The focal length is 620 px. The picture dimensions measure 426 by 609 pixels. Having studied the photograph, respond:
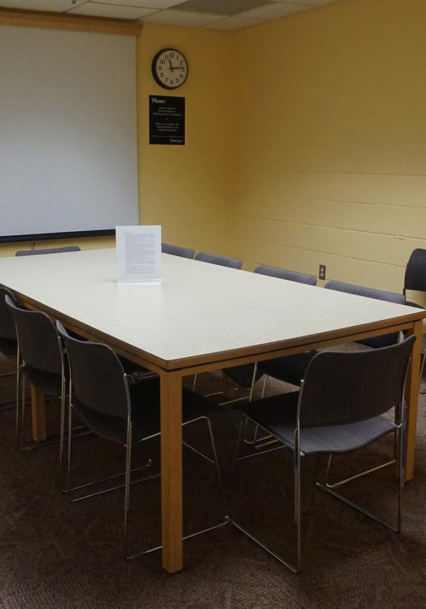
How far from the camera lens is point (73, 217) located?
5.70 meters

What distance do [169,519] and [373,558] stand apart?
0.79m

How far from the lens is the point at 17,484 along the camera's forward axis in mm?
2895

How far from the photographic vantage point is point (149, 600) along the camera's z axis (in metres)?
2.15

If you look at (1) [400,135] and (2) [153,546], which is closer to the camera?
(2) [153,546]

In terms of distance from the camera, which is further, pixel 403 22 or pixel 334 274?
pixel 334 274

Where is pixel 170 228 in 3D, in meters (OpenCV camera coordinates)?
(-0.44, -0.79, 6.34)

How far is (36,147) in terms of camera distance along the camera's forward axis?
5.41 meters

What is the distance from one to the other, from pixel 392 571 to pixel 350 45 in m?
4.06

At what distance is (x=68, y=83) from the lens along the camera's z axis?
5437 mm

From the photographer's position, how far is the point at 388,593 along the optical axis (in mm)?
2216

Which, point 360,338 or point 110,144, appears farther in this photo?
point 110,144

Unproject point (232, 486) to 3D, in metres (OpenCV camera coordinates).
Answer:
(0.09, 0.83, 2.91)

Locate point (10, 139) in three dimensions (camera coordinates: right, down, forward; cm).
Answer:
(-177, -145, 527)

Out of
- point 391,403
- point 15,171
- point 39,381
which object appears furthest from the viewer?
point 15,171

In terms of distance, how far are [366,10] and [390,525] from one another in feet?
12.7

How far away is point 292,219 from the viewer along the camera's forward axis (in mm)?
5843

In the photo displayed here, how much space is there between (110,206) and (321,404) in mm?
4098

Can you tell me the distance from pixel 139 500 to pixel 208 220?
4.18 metres

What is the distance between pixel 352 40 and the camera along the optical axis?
4.93 meters

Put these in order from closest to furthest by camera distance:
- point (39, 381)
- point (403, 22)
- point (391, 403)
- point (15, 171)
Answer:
1. point (391, 403)
2. point (39, 381)
3. point (403, 22)
4. point (15, 171)

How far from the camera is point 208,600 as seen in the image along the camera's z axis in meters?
2.16

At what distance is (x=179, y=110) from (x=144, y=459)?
158 inches
